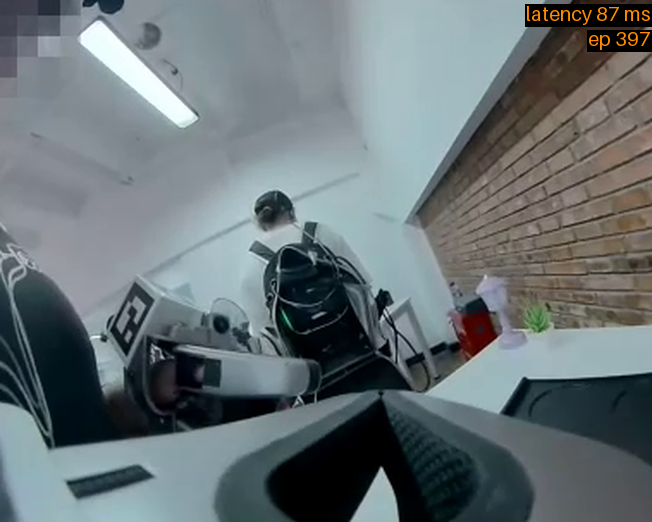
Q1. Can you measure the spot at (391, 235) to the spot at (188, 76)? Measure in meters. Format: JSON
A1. {"result_m": 2.30}

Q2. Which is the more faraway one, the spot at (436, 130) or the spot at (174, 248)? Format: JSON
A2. {"result": "spot at (174, 248)"}

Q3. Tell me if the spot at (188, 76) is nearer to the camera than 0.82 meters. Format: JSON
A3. {"result": false}

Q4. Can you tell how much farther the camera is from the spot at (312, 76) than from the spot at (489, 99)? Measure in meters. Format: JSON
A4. {"result_m": 1.63}

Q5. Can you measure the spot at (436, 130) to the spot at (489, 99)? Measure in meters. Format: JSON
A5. {"result_m": 0.38}

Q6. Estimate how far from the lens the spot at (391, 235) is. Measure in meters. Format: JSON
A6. {"result_m": 2.44}

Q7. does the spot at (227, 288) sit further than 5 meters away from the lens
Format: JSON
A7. {"result": false}

